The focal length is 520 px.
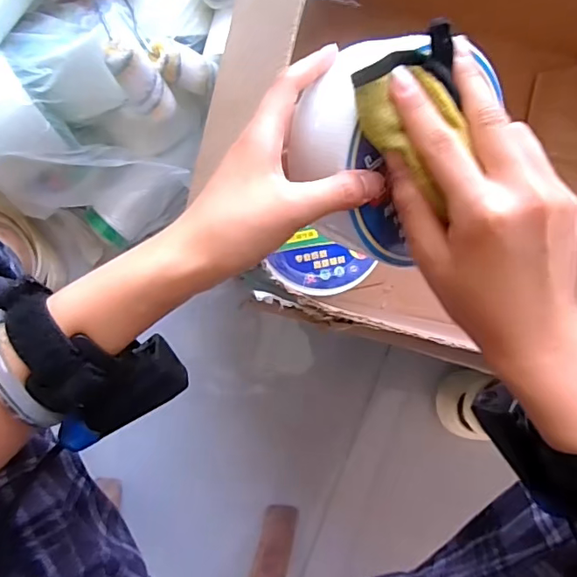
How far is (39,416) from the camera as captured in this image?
237mm

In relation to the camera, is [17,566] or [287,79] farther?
[17,566]

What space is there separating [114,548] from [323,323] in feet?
0.71

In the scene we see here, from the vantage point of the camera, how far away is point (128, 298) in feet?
0.78

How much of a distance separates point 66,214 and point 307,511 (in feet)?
1.70

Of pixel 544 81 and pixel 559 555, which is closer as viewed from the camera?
pixel 559 555

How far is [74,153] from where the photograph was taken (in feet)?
1.82

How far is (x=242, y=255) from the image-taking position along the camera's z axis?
0.24 meters

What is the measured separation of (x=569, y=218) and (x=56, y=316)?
9.40 inches

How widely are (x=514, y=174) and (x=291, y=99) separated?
113 mm

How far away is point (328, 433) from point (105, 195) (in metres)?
0.44

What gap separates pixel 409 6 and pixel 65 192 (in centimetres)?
55.5

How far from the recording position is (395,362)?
0.72 metres

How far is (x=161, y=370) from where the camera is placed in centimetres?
27.8

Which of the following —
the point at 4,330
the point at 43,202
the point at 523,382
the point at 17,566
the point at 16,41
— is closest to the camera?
the point at 4,330

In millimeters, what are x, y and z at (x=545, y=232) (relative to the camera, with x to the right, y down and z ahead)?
(112, -26, 237)

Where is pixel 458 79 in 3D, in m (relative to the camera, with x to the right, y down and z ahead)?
(0.081, -0.100, 0.246)

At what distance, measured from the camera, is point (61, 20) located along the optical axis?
0.52 m

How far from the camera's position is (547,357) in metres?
0.25

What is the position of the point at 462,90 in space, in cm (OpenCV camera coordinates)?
(8.2, -9.4, 24.4)

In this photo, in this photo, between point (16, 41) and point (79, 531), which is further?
point (16, 41)

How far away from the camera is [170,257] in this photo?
24.0 centimetres

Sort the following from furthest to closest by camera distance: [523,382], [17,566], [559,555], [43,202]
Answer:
[43,202]
[559,555]
[17,566]
[523,382]
